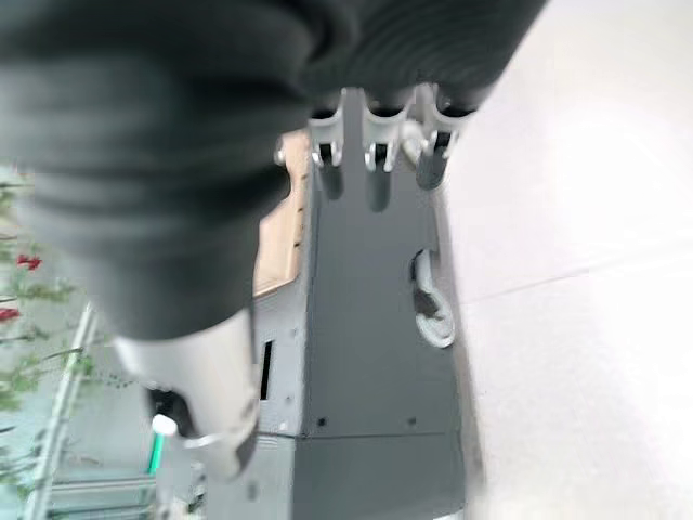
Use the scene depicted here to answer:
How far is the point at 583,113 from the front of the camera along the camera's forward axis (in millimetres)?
610

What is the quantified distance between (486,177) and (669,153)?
0.943ft

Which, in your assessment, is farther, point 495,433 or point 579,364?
point 495,433

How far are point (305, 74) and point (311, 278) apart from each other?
1.436 ft

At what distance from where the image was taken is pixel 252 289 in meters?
0.094

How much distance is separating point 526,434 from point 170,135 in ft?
2.216

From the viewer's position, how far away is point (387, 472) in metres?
0.494

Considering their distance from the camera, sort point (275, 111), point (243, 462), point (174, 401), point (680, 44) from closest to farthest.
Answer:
point (275, 111), point (174, 401), point (243, 462), point (680, 44)

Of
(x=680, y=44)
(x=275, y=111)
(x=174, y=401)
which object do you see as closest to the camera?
(x=275, y=111)

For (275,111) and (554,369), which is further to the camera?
(554,369)

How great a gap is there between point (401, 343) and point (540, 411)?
9.62 inches

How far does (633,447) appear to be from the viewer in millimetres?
459

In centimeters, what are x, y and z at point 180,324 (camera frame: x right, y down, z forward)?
(-3.6, 1.2, 8.3)

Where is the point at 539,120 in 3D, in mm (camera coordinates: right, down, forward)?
(409, -304, 669)

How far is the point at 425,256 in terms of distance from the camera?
27.41 inches

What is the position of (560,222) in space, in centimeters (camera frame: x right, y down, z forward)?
(40.2, -9.4, 59.9)

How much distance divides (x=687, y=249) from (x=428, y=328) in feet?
1.231

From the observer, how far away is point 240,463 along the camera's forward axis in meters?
0.132

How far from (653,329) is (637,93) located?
0.382 m

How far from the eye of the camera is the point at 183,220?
66 millimetres

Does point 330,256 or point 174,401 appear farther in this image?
point 330,256

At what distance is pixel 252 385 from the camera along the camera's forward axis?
116 millimetres

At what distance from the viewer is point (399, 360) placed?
56.0cm
